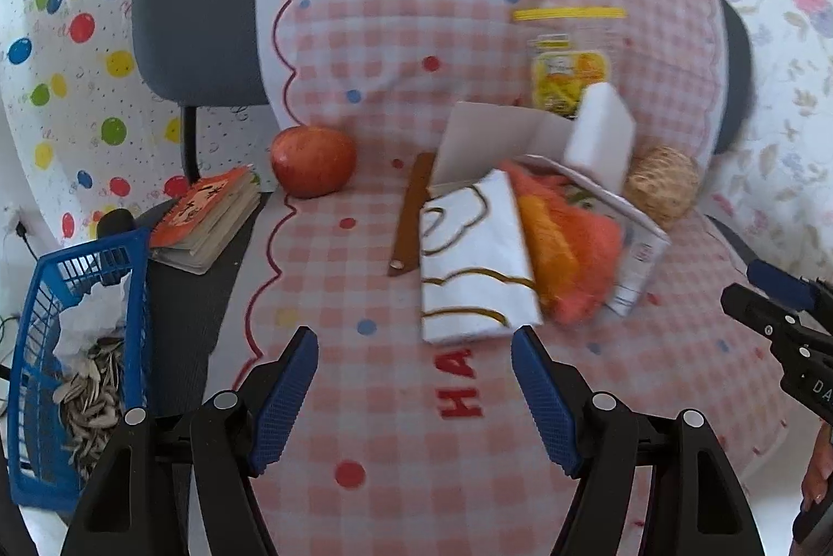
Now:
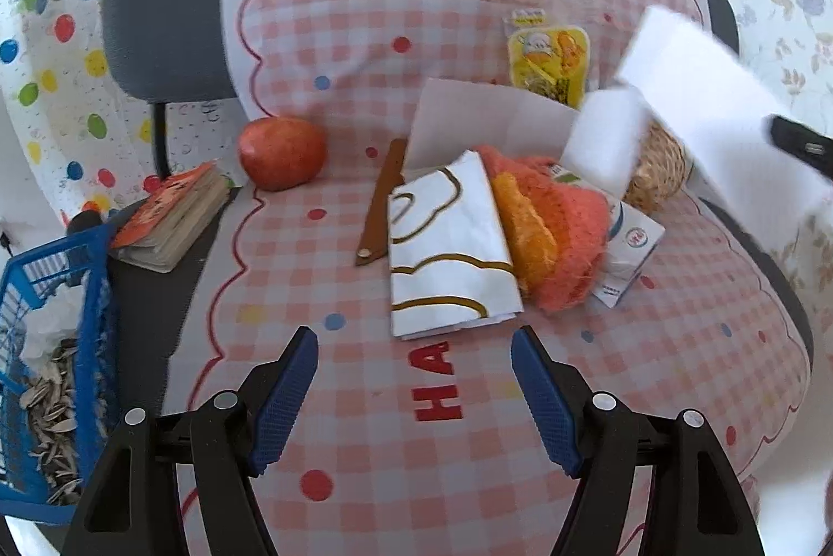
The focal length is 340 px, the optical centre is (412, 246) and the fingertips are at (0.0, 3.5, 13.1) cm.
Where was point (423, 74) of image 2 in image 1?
[451, 93]
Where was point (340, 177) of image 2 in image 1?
[369, 187]
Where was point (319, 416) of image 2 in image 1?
[352, 412]
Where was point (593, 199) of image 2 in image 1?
[607, 222]
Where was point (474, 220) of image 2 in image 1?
[500, 238]
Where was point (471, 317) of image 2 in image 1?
[493, 326]
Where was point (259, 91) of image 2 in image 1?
[292, 101]
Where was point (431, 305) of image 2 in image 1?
[458, 314]
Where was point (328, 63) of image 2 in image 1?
[360, 78]
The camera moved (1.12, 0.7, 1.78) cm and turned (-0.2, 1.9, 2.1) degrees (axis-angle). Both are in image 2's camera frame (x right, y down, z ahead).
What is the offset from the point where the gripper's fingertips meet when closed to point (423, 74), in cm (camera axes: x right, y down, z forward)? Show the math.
Same point in image 1: (451, 93)
Lens distortion: too large to triangulate
Depth ~ 26.6 cm
Right of the camera ~ 1.0 cm
Down from the camera ~ -14.8 cm
From the fingertips = (right, down, depth) - fingertips = (1.0, -14.8, 26.6) - (0.0, 3.5, 13.1) = (1.0, -18.3, 13.5) cm
Between the fingers? no
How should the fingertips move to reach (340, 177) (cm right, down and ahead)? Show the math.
Same point in image 1: (369, 187)
Lens distortion: too large to triangulate
Depth ~ 30.7 cm
Right of the camera ~ -6.7 cm
Down from the camera ~ -6.5 cm
From the fingertips = (right, down, depth) - fingertips = (-6.7, -6.5, 30.7) - (0.0, 3.5, 13.1) = (-6.7, -10.0, 17.6) cm
Between the fingers? no
